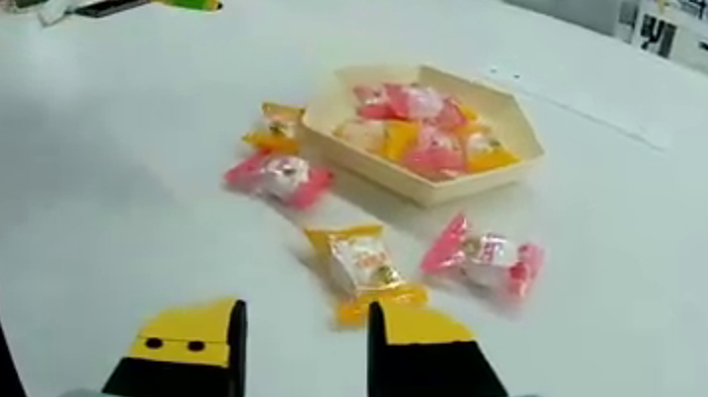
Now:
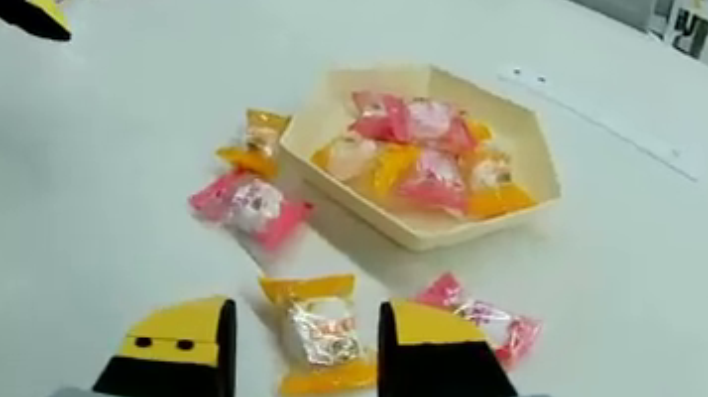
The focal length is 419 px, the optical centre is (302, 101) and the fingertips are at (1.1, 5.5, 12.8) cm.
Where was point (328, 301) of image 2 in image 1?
[366, 239]
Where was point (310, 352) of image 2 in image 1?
[357, 281]
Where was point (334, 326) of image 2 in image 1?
[376, 256]
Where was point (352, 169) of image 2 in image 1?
[366, 142]
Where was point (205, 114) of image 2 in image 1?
[217, 113]
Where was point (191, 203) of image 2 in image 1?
[225, 178]
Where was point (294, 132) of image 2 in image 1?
[310, 117]
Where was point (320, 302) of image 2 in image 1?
[359, 240]
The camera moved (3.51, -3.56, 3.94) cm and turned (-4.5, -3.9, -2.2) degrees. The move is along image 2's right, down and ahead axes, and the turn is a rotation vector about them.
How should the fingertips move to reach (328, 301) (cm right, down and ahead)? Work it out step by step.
Same point in image 1: (366, 239)
Lens distortion: too large to triangulate
Depth by eye: about 18.6 cm
Right of the camera: about 1.2 cm
Down from the camera: about 9.6 cm
Offset = (right, down, depth) - fingertips = (1.2, 9.6, 18.6) - (1.1, 5.5, 12.8) = (0.1, 4.1, 5.8) cm
Between the fingers? no
